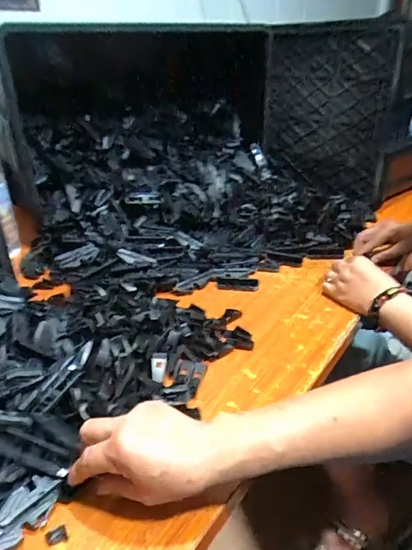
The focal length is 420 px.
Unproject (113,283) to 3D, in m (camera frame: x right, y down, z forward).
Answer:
(-0.154, 0.014, 0.689)

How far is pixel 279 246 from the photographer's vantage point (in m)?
0.833

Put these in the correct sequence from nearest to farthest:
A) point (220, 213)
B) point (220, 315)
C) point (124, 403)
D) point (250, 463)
point (250, 463)
point (124, 403)
point (220, 315)
point (220, 213)

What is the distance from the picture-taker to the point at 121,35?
2.980ft

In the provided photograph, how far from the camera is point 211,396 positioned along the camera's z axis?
1.654 ft

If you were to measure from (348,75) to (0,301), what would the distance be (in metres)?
0.911

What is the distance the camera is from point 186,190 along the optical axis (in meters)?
0.957

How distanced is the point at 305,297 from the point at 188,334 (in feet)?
0.766

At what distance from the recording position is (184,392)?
1.564ft

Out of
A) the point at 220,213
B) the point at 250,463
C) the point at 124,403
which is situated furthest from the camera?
the point at 220,213

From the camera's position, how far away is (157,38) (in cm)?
95.8

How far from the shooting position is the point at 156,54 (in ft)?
3.240

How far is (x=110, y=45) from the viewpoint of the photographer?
0.916 meters

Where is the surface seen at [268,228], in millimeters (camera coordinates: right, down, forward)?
(133, -100, 888)

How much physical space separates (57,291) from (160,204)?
0.270 m

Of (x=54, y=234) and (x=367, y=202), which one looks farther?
(x=367, y=202)

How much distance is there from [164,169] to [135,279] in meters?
0.373

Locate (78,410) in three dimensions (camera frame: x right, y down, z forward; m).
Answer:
(-0.138, 0.147, 0.451)

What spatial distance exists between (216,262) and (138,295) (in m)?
0.174

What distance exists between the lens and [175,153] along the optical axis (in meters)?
1.031

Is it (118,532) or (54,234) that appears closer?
(118,532)

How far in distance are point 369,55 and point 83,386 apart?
95.3 centimetres

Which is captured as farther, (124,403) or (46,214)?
(46,214)
